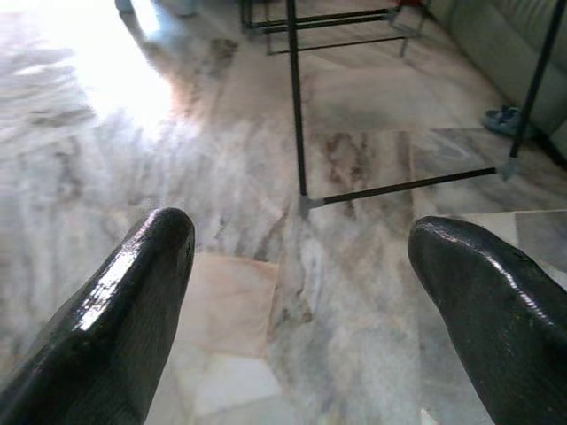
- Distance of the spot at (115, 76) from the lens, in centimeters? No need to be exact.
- 116 cm
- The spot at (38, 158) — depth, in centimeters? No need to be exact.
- 96 cm
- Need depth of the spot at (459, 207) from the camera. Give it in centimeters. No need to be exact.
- 88 cm
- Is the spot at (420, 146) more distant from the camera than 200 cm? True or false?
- false
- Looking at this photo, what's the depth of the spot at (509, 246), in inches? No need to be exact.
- 3 in
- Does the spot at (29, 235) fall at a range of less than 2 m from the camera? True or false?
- true
